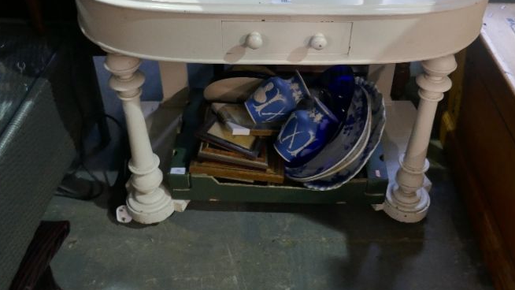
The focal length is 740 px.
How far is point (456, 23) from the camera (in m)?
1.726
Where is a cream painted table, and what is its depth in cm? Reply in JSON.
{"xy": [280, 12], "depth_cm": 165.9}
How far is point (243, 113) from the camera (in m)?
2.222
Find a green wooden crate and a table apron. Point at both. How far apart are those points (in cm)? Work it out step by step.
Green wooden crate: pixel (262, 191), depth ≈ 211.7 cm
Table apron: pixel (277, 36), depth ≈ 170.9 cm
Difference across the image ≈ 41.6 cm
Depth difference = 211.7 - 170.9 = 40.8 cm
Straight-line distance = √(difference across the image² + depth difference²) = √(41.6² + 40.8²) = 58.3 cm
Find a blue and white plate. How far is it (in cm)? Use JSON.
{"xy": [368, 147], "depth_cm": 207.4}
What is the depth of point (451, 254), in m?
2.130
